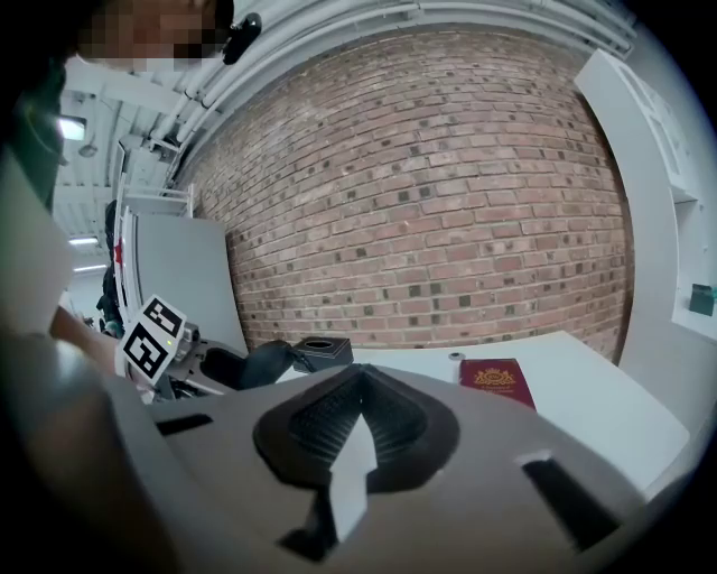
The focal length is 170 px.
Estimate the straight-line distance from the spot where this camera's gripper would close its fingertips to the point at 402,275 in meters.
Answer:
0.55

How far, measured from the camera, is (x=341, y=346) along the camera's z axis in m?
0.55

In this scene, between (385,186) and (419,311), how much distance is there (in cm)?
49.0

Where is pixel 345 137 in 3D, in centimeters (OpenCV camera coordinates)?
(-6.3, -63.3, 60.1)

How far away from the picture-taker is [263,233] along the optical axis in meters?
0.81

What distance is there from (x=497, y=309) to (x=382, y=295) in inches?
17.52

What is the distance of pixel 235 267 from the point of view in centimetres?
92.6

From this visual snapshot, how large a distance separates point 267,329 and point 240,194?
83.6cm

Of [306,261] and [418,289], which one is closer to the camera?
[418,289]

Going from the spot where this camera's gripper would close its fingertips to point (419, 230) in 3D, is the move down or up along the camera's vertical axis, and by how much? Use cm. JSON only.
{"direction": "up", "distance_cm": 24.2}

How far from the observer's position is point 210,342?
0.21 metres

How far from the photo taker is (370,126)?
1.842 ft

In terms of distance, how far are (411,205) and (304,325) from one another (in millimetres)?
716

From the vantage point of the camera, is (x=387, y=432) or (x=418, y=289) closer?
(x=387, y=432)

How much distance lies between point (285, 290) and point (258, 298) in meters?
0.23

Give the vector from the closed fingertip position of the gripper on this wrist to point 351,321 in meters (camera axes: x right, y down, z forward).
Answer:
(-0.031, 0.111, 0.608)

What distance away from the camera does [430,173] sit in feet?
1.74

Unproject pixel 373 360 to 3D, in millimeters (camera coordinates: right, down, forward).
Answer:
(51, 291, 601)

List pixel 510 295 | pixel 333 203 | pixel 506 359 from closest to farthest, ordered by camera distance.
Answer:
pixel 506 359 < pixel 510 295 < pixel 333 203

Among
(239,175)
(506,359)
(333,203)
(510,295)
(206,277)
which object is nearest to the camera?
(506,359)

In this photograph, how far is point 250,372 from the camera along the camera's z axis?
0.21 meters

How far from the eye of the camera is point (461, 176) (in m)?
0.50

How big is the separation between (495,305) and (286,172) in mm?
1090

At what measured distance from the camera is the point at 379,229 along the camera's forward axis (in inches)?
24.47

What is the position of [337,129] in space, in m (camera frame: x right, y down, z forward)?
(-0.100, -0.691, 0.605)

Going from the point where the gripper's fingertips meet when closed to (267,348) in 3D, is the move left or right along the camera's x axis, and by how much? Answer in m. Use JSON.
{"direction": "left", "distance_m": 0.129}

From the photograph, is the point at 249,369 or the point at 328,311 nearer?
the point at 249,369
